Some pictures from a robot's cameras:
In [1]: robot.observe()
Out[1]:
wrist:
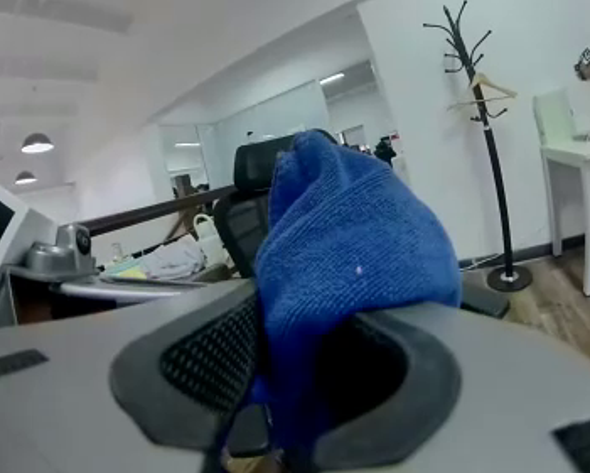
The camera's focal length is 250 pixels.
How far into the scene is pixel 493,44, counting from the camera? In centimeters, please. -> 109 cm
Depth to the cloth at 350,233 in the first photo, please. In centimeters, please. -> 9 cm
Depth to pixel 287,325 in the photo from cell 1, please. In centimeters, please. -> 9 cm
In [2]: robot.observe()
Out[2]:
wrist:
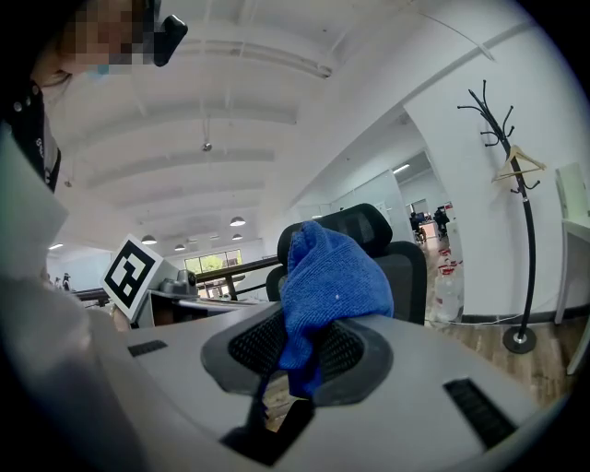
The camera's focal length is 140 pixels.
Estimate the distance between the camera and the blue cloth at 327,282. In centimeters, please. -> 8 cm
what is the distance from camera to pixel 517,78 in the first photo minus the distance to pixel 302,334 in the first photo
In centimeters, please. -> 101 cm
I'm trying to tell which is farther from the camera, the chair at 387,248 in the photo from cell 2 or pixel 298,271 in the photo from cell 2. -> the chair at 387,248 in the photo from cell 2
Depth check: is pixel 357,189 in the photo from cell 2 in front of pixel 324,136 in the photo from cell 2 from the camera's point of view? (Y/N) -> N
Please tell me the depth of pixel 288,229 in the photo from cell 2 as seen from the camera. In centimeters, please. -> 49 cm
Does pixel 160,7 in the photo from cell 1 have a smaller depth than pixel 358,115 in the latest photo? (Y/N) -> N
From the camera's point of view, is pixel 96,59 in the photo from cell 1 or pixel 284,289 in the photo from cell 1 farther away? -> pixel 96,59 in the photo from cell 1
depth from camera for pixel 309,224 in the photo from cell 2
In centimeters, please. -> 11 cm
